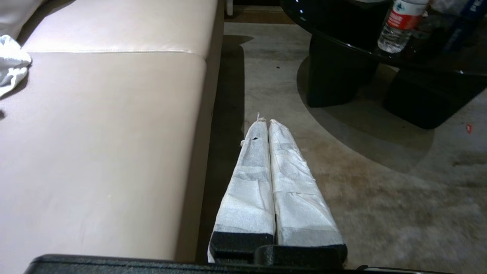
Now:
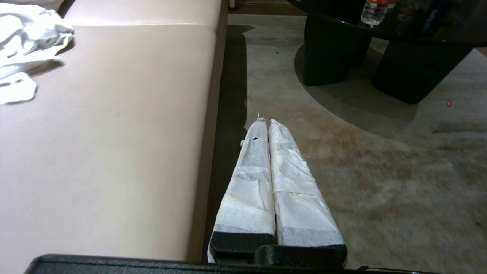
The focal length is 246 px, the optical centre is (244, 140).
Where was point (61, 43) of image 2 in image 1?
[9, 83]
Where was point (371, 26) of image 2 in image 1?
[390, 53]
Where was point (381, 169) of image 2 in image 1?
[396, 213]
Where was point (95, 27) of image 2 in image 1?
[59, 57]
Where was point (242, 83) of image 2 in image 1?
[239, 104]
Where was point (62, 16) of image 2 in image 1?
[21, 43]
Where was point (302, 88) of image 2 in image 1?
[305, 110]
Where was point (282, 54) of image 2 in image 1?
[284, 69]
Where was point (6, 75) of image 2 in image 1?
out of view
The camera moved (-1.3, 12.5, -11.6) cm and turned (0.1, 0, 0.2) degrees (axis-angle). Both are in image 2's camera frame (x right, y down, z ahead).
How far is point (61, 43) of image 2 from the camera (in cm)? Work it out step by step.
Match in image 1: (9, 83)
Lens distortion: small
Corrected for the turn = (9, 83) rotated by (-0.1, 0, -0.2) degrees = (9, 84)
Parallax in x = 9 − 61 = -52 px
Pixels from centre = 9 − 244 = -235 px
Depth = (focal length × move right − pixels from centre × move ahead) / parallax = (246 × (-1.3) − (-235) × (-11.6)) / (-52) = (-319.8 − 2726) / (-52) = -3045.8 / (-52) = 58.6 cm
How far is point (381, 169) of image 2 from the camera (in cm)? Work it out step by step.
Match in image 1: (396, 213)
Lens distortion: small
Corrected for the turn = (396, 213) rotated by (-0.1, 0, -0.2) degrees = (396, 213)
Parallax in y = 213 − 169 = 44 px
Pixels from centre = 213 − 140 = 73 px
Depth = (focal length × move down − pixels from centre × move ahead) / parallax = (246 × 12.5 − 73 × (-11.6)) / 44 = (3075 − (-846.8)) / 44 = 3921.8 / 44 = 89.1 cm
